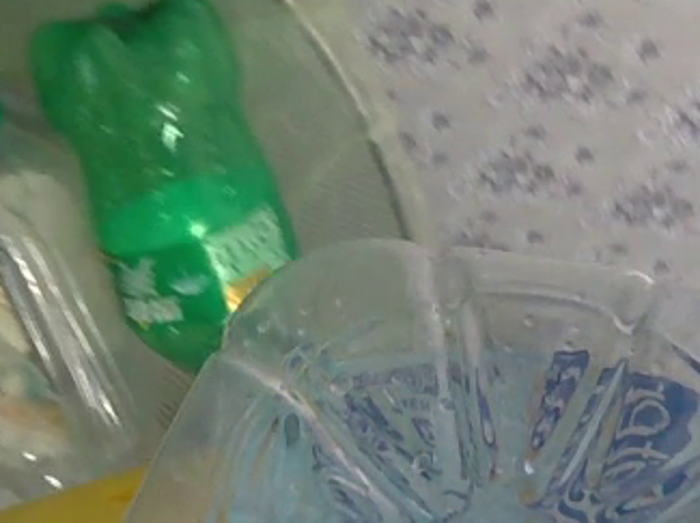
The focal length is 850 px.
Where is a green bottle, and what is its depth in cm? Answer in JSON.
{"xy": [136, 82], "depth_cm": 25.0}
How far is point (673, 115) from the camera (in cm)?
46.5
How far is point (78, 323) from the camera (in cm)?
26.3
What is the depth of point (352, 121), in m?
0.304
